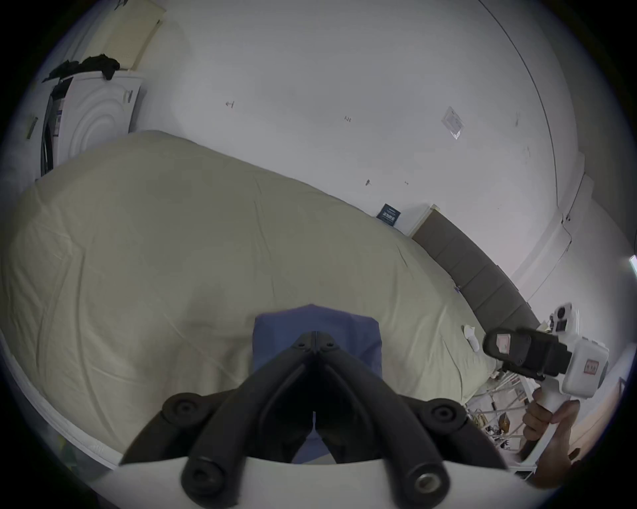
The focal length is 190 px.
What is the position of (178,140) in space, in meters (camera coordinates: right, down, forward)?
(-0.726, -0.595, 0.675)

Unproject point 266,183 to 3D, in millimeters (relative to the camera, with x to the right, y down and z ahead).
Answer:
(-223, -306, 740)

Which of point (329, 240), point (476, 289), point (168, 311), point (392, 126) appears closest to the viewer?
point (168, 311)

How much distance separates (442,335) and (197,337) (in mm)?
676

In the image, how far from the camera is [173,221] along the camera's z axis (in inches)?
12.43

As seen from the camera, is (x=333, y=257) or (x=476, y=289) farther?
(x=476, y=289)

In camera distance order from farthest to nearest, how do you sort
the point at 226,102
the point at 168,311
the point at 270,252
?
the point at 226,102 > the point at 270,252 > the point at 168,311

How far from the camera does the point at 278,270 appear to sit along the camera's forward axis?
1.241ft

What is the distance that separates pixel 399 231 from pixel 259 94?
1.290 meters

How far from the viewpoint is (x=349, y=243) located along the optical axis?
0.658 m

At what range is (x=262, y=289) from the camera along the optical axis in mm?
320

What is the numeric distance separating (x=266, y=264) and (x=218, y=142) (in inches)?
37.01

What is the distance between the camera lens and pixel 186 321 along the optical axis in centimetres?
20.4

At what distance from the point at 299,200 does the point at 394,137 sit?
0.809 metres

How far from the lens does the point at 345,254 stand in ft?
1.919

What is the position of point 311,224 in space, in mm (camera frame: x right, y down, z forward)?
(-26, -102, 624)

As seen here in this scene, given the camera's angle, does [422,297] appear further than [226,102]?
No

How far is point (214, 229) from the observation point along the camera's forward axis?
36.7cm

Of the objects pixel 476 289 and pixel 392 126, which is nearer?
pixel 476 289

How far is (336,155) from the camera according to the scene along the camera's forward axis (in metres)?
1.029

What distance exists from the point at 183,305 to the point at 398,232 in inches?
51.39

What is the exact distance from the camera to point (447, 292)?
830 mm

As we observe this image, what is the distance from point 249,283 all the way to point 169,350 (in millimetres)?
179
